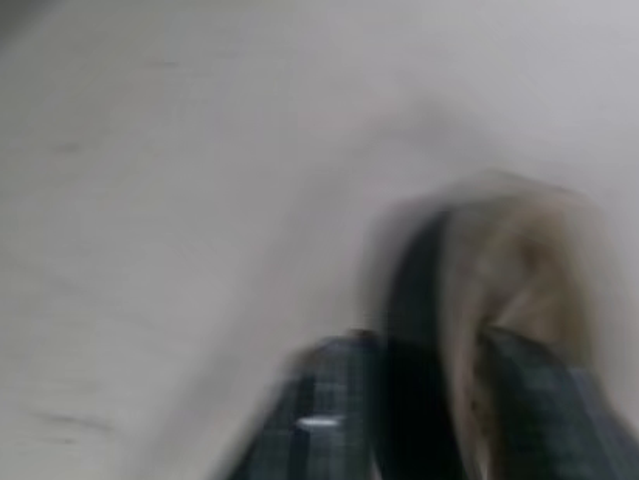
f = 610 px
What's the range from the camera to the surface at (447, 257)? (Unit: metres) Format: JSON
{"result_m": 0.104}
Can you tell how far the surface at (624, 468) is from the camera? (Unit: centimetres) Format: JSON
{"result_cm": 6.2}
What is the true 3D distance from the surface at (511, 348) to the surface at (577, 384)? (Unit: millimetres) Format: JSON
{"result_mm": 10}
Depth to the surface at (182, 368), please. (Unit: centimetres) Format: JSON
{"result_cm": 10.7}
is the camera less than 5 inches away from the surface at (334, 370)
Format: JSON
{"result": true}
